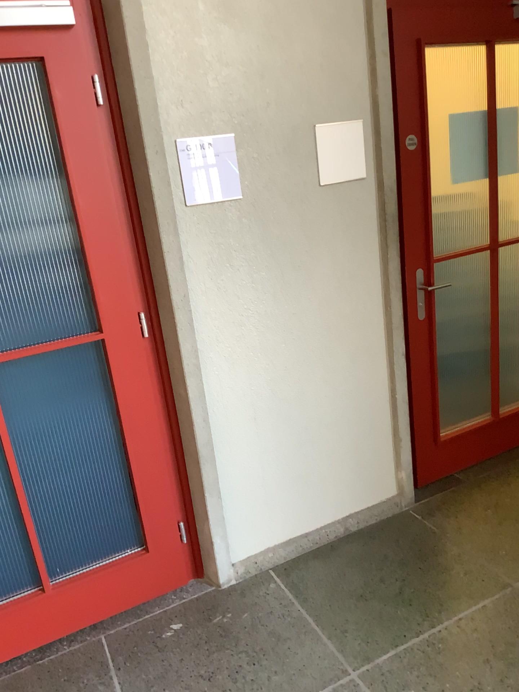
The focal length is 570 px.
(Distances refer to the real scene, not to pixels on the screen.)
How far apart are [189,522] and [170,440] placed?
366 mm

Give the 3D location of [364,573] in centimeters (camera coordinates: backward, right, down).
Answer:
(-228, 42, 93)

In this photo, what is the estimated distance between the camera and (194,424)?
2.14 meters

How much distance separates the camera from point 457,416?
289cm

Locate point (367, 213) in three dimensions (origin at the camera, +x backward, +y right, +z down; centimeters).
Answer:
(-232, 44, -50)

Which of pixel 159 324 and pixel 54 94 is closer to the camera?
pixel 54 94

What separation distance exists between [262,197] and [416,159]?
789 mm

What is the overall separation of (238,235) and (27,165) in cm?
73

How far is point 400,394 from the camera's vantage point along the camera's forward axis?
256cm

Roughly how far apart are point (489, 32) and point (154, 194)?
1.64 meters

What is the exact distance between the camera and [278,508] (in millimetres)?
2412

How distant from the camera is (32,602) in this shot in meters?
2.07

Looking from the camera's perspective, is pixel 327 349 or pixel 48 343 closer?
pixel 48 343

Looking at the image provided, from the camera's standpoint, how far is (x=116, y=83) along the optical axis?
182 cm

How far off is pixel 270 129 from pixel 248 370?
888 mm

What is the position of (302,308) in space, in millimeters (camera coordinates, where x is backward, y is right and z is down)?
(-2262, 175, -119)

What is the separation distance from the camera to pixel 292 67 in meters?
2.04

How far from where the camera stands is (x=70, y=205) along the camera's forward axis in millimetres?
1876

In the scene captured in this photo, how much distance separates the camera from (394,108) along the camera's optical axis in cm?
232

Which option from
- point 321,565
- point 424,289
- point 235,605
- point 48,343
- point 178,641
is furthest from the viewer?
point 424,289

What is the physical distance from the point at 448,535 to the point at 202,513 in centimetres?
105

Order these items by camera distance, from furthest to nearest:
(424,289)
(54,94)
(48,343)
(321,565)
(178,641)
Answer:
(424,289) > (321,565) > (178,641) > (48,343) > (54,94)
